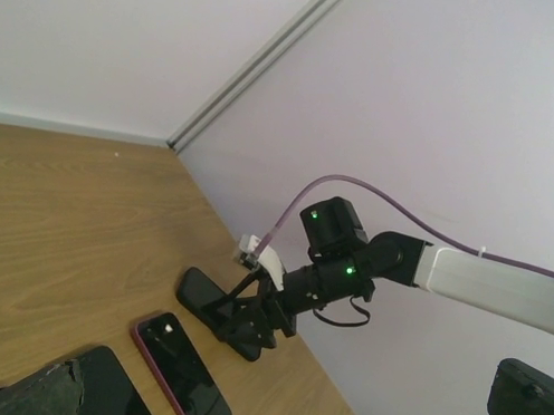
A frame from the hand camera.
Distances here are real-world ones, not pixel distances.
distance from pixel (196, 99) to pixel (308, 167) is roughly 9.7 inches
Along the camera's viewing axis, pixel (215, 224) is 30.8 inches out.
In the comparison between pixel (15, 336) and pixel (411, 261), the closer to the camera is pixel (15, 336).
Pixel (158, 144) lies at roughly 33.2 inches from the camera.
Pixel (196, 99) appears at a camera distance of 32.7 inches.
